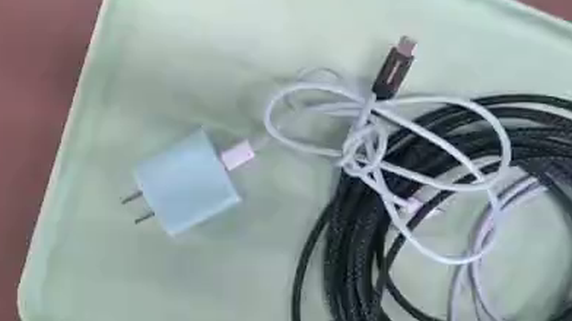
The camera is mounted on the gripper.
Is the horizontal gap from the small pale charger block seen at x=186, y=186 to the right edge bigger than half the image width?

yes

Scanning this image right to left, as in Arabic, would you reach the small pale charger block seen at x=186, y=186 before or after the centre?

after

